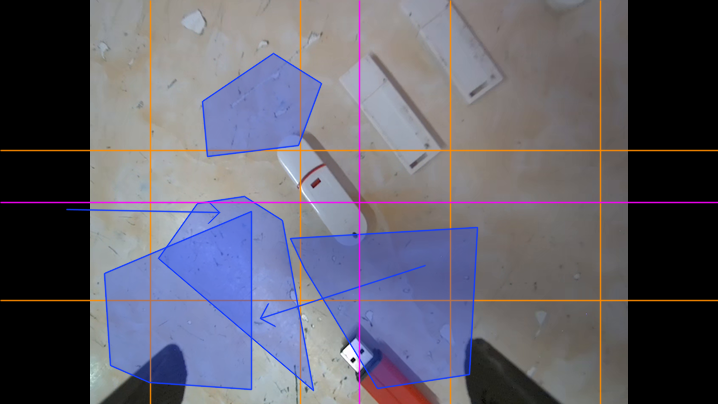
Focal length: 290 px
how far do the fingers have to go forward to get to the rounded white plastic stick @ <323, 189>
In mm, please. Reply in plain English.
To be level with the rounded white plastic stick @ <323, 189>, the gripper must still advance 64 millimetres.
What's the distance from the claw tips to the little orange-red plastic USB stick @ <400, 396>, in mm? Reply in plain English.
The distance separating the little orange-red plastic USB stick @ <400, 396> from the fingertips is 69 millimetres.
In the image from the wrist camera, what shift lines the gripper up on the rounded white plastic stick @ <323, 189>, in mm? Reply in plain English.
The alignment correction needed for the rounded white plastic stick @ <323, 189> in the gripper's own frame is 1 millimetre left and 27 millimetres up.
